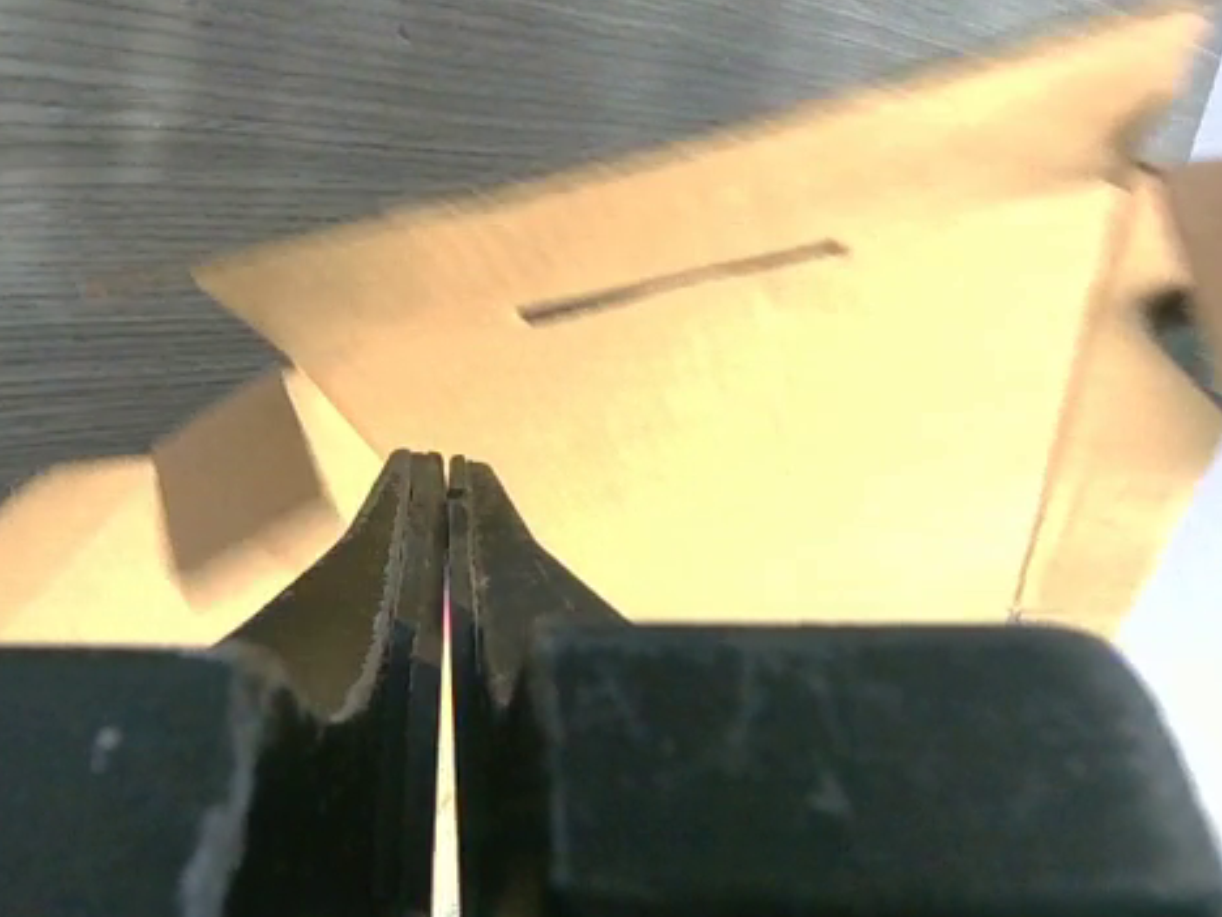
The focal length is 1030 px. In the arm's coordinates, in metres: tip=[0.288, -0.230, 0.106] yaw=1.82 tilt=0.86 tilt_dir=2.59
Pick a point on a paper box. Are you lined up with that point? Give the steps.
Paper box: at (813, 364)
Going straight down, the gripper lands at: (316, 415)
Error right in the picture ≈ 0.067 m
Error up in the picture ≈ 0.008 m
Picture right, in the arm's axes = (cos(yaw), sin(yaw)) = (cos(1.82), sin(1.82)) = (-0.247, 0.969)
Picture up, in the arm's axes = (-sin(yaw), cos(yaw)) = (-0.969, -0.247)
Move = error right × picture right + error up × picture up = 0.067 × (-0.247, 0.969) + 0.008 × (-0.969, -0.247) = (-0.024, 0.063) m
New position = tip + move = (0.288, -0.230) + (-0.024, 0.063) = (0.264, -0.167) m
Distance to move = √((-0.024)² + 0.063²) = 0.067 m
Lined up (within 0.02 m)? 0.067 ≥ 0.02, so no
